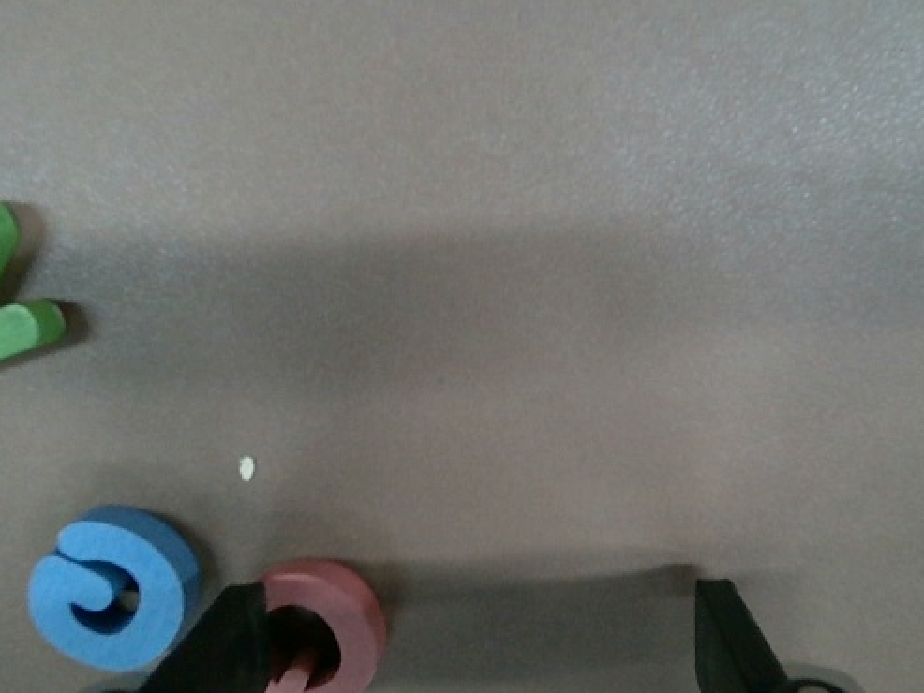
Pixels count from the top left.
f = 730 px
The pinkish red letter located at (323,637) is positioned to the gripper's left.
